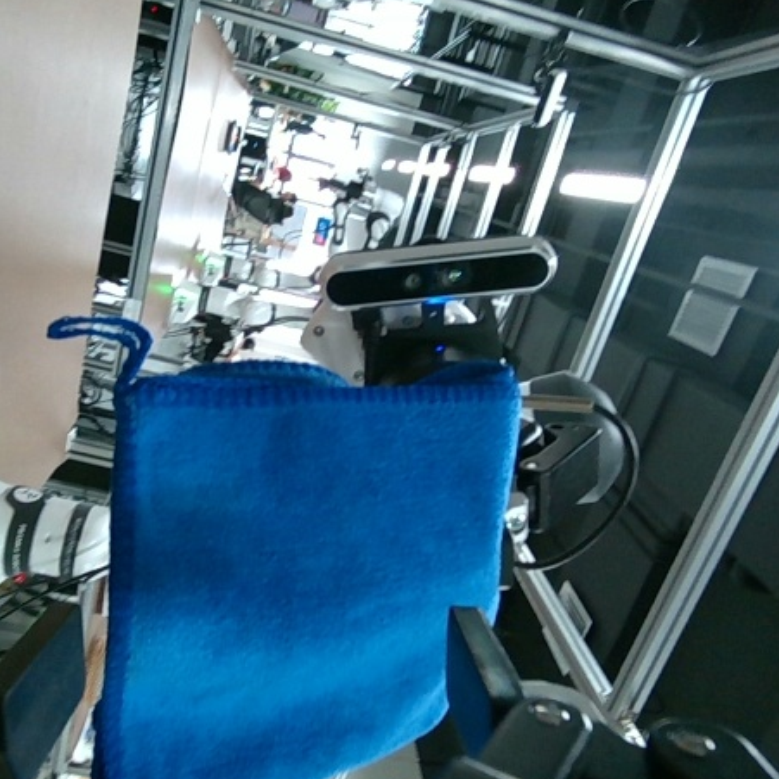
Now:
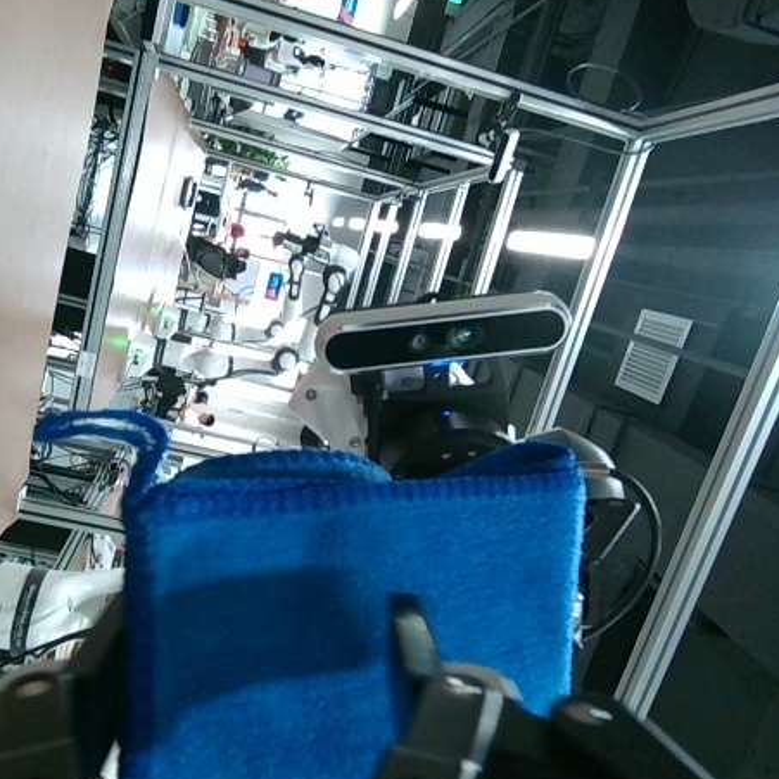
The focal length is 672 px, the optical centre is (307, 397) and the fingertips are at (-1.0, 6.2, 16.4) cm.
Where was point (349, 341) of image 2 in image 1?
[349, 279]
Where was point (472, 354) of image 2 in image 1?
[462, 293]
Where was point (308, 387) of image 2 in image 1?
[316, 324]
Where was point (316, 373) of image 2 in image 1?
[323, 311]
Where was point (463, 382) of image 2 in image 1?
[461, 321]
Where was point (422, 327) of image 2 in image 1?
[415, 267]
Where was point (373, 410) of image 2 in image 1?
[371, 344]
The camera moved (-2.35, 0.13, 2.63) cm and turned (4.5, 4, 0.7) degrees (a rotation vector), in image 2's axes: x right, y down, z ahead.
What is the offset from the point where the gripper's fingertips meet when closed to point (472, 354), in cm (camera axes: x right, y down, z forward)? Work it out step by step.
Match in image 1: (462, 293)
Lens distortion: small
Without the rotation = (462, 293) rotated by (-4.5, -4, -0.7) degrees = (411, 346)
Shift in x = 411 - 472 = -61 px
Pixels from centre = 411 - 307 = 104 px
Depth = (focal length × move right - pixels from centre × move ahead) / shift = (672 × (-2.35) - 104 × 2.63) / (-61) = (-1579.2 - 273.52) / (-61) = -1852.72 / (-61) = 30.4 cm
Right of the camera = (x - centre x) × depth / focal length = (472 - 307) × 30.4 / 672 = 7.5 cm
Down from the camera = (y - centre y) × depth / focal length = (354 - 397) × 30.4 / 672 = -1.9 cm
Offset = (right, down, depth) - fingertips = (7.5, -1.9, 30.4) - (-1.0, 6.2, 16.4) = (8.5, -8.1, 14.0) cm
Between the fingers? no
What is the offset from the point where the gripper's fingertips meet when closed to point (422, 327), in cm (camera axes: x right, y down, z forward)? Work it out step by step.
Match in image 1: (415, 267)
Lens distortion: small
Without the rotation = (415, 267) rotated by (-4.5, -4, -0.7) degrees = (365, 321)
Shift in x = 365 - 422 = -57 px
Pixels from centre = 365 - 307 = 58 px
Depth = (focal length × move right - pixels from centre × move ahead) / shift = (672 × (-2.35) - 58 × 2.63) / (-57) = (-1579.2 - 152.54) / (-57) = -1731.74 / (-57) = 30.4 cm
Right of the camera = (x - centre x) × depth / focal length = (422 - 307) × 30.4 / 672 = 5.2 cm
Down from the camera = (y - centre y) × depth / focal length = (327 - 397) × 30.4 / 672 = -3.2 cm
Offset = (right, down, depth) - fingertips = (5.2, -3.2, 30.4) - (-1.0, 6.2, 16.4) = (6.2, -9.4, 14.0) cm
Between the fingers? no
